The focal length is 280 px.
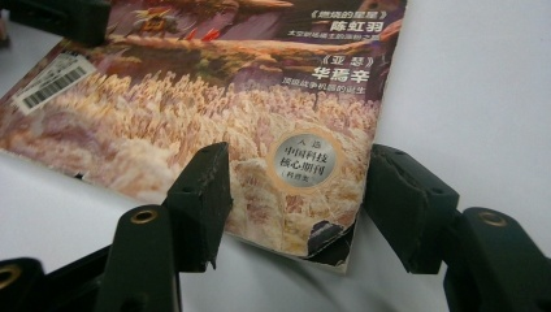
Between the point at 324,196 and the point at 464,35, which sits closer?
the point at 324,196

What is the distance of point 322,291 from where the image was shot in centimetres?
10.1

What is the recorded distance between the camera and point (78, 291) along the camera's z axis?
0.06 metres

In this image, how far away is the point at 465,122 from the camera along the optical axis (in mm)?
124

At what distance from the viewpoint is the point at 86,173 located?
117 millimetres

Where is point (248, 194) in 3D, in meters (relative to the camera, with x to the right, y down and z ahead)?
(-0.009, 0.013, 0.094)

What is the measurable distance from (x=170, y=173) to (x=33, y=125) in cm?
10.5

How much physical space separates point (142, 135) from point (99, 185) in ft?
0.08

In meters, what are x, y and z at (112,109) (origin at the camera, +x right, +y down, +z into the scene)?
(-0.075, -0.021, 0.129)

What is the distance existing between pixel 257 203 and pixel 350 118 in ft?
0.14

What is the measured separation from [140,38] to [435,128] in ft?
0.54

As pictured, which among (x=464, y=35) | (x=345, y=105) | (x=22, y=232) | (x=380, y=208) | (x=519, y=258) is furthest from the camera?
(x=464, y=35)

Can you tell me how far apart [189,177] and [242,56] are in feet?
0.28

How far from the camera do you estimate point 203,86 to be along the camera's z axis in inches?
5.01

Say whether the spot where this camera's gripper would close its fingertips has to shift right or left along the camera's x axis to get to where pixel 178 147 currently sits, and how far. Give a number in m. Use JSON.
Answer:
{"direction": "left", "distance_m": 0.045}

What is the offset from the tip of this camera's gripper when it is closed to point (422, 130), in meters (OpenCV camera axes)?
(0.056, -0.018, 0.011)

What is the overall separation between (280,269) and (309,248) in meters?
0.03

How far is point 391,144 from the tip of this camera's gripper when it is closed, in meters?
0.04

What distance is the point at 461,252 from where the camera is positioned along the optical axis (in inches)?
2.43

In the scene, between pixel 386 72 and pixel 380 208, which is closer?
pixel 380 208

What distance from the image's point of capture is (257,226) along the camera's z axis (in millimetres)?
90

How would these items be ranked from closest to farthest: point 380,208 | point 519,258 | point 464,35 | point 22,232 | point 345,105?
point 519,258, point 380,208, point 345,105, point 22,232, point 464,35

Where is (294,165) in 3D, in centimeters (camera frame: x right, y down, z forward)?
(0.6, 0.3, 9.6)

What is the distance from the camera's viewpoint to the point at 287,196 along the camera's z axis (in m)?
0.09

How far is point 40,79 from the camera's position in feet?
0.54

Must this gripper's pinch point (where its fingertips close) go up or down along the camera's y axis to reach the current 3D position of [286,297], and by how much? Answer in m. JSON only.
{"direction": "down", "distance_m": 0.045}

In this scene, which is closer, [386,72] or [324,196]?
[324,196]
